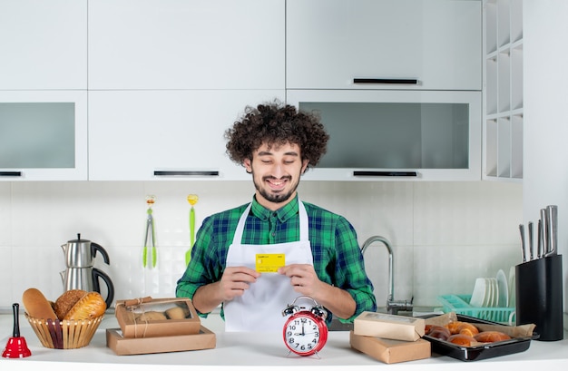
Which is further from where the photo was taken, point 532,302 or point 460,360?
point 532,302

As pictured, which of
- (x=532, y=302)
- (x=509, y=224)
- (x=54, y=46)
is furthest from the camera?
(x=509, y=224)

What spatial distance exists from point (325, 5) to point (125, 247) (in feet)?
4.33

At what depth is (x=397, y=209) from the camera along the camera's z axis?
312cm

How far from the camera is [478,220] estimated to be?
3.15 m

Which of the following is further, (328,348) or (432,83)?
(432,83)

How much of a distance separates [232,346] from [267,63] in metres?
1.36

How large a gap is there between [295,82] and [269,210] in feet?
2.42

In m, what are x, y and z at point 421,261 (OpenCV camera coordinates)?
(0.60, 0.33, 3.14)

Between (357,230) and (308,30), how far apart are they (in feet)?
2.98

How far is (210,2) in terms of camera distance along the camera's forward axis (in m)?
2.69

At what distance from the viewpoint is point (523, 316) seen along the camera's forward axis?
180 centimetres

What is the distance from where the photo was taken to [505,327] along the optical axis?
1595mm

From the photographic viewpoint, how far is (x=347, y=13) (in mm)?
2717

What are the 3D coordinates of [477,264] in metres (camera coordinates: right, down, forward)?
(0.85, 0.35, 3.15)

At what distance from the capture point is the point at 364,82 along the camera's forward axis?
2.70 meters

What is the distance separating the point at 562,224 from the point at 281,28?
124 cm

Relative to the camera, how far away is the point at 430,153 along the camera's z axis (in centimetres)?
278

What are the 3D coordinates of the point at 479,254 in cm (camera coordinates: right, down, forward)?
(86, 30, 315)

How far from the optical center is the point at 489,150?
2.75 m

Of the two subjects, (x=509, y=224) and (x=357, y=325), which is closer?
(x=357, y=325)

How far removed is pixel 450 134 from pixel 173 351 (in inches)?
63.6

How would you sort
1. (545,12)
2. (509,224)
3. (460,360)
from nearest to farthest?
(460,360) → (545,12) → (509,224)
